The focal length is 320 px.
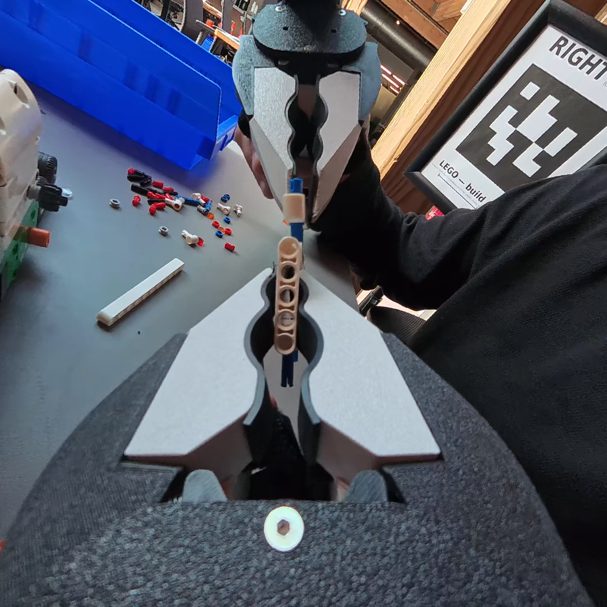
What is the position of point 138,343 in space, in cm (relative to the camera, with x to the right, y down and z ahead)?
(-9.9, 2.3, 18.7)

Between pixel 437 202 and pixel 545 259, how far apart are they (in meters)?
0.364

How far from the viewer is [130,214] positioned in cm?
26.9

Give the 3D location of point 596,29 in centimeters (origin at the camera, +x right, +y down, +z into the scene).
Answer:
(41.3, -38.9, 47.7)

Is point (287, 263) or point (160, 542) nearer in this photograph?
point (160, 542)

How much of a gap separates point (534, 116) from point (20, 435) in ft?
2.398

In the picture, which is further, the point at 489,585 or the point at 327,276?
the point at 327,276

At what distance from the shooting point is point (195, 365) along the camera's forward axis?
8.4cm

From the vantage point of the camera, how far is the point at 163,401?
7.4 cm

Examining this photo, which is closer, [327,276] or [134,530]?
[134,530]

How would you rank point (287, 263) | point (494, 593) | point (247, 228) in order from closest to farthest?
point (494, 593)
point (287, 263)
point (247, 228)

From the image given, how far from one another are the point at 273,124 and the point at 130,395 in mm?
163

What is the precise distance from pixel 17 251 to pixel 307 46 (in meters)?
0.201

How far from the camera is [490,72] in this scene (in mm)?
559

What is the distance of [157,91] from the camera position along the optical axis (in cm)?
33.6

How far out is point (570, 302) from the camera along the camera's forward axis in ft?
0.928

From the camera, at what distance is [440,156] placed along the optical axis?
63.3 cm

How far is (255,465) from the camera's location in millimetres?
151

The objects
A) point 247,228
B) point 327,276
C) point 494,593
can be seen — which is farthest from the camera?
point 327,276

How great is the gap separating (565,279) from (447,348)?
0.122 meters

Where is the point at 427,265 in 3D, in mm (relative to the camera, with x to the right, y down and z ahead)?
(159, -49, 423)

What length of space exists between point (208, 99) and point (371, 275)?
30.1cm

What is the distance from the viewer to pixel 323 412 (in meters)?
0.073
